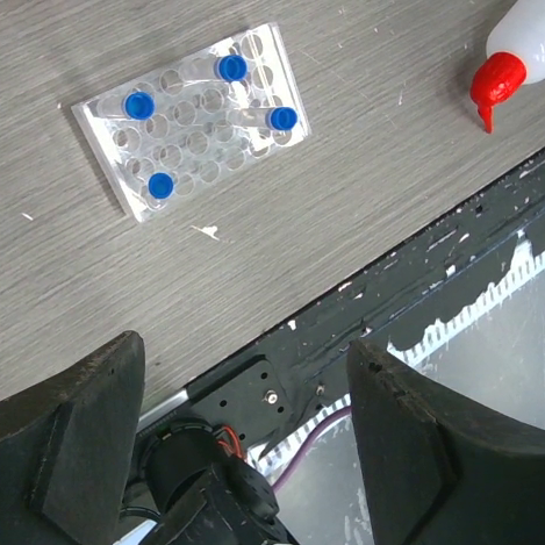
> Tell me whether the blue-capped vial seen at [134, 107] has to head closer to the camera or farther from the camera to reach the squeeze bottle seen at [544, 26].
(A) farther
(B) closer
(A) farther
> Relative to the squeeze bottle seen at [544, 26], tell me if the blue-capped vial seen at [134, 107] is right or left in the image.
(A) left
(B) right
(A) left
